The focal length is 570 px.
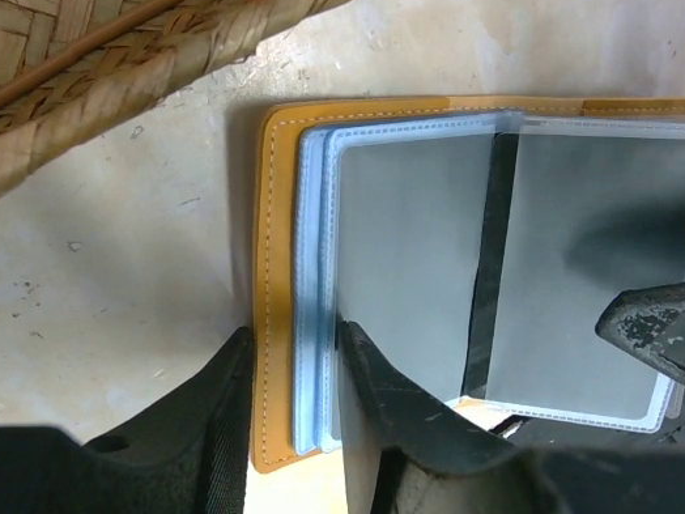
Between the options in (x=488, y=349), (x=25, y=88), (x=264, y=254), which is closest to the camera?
(x=25, y=88)

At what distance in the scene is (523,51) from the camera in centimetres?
16.4

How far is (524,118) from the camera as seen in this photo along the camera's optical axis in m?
0.161

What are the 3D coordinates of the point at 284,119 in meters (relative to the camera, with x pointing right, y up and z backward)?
(-0.013, 0.031, -0.128)

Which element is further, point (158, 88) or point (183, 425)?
point (183, 425)

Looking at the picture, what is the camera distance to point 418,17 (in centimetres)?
14.4

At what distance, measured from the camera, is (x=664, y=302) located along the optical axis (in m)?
0.135

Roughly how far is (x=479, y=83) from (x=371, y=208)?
49 mm

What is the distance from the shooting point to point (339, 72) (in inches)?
5.45

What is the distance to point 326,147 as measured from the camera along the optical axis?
0.132 m

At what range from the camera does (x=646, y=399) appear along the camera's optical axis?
17.4 cm

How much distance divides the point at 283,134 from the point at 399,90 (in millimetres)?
38

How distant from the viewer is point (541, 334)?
0.582 ft

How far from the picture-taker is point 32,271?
4.66 inches

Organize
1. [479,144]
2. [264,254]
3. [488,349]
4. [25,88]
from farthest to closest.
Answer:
[488,349], [479,144], [264,254], [25,88]

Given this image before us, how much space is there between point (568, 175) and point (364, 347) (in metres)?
0.082

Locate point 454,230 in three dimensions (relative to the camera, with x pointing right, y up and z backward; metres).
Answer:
(0.031, 0.007, -0.161)

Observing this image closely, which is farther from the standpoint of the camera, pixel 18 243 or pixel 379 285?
pixel 379 285

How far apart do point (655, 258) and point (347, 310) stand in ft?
0.289

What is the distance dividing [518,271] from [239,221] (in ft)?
0.282

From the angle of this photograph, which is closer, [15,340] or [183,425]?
[183,425]

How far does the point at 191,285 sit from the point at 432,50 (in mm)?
86

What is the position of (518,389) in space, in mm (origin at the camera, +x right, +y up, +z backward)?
(55, -42, -183)
